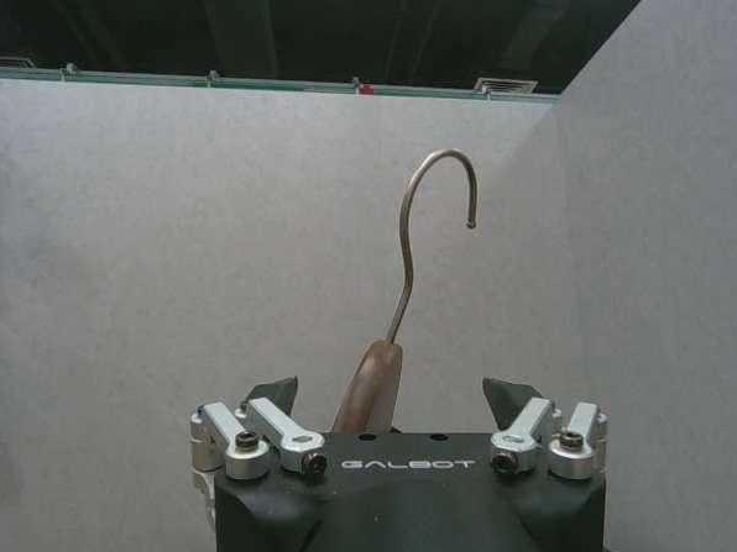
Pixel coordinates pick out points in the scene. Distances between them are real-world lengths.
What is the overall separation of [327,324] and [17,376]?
2.821ft

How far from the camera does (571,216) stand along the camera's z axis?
1.587 metres

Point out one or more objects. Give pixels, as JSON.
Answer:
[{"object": "hanger", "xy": [370, 389]}]

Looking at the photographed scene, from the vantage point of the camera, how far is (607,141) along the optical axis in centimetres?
140.3

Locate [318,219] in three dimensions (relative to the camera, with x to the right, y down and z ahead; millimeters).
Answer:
(-156, -178, 1517)

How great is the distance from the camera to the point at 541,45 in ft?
12.572

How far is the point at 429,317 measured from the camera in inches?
58.64

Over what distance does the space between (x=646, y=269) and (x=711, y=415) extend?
0.381 m

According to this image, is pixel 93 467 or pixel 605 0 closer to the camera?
pixel 93 467

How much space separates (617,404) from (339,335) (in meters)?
0.820

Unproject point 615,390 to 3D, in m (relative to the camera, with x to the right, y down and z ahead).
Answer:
(0.706, 0.330, 1.372)

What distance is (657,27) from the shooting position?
1.208m

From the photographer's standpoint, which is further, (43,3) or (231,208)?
(43,3)

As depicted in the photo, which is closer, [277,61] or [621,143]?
[621,143]

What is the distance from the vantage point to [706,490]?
3.461 ft

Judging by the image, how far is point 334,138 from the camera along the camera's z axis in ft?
5.191

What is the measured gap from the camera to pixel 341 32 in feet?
11.615

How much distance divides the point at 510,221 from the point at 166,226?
1085mm
